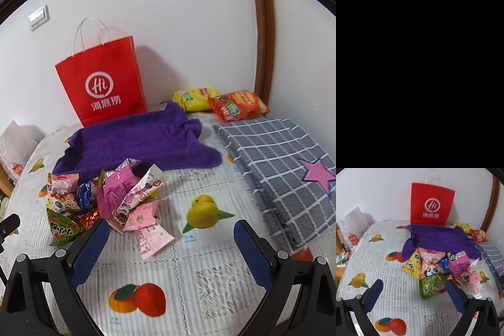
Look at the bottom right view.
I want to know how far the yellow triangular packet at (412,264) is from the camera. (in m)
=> Seen from the camera, the yellow triangular packet at (412,264) lies at a depth of 0.235 m.
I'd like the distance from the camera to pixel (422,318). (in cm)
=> Along the camera's viewing axis, pixel (422,318) is 15.1 cm out.
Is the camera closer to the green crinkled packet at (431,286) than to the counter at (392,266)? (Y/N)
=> Y
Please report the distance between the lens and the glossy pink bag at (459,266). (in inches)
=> The glossy pink bag at (459,266) has a depth from the camera of 9.9 in.
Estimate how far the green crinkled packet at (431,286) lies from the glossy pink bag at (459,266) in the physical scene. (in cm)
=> Going straight from the glossy pink bag at (459,266) to the green crinkled packet at (431,286) covers 13.6 cm.
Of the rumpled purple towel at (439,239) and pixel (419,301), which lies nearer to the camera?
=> In this photo, of the rumpled purple towel at (439,239) and pixel (419,301), the one closer to the camera is pixel (419,301).
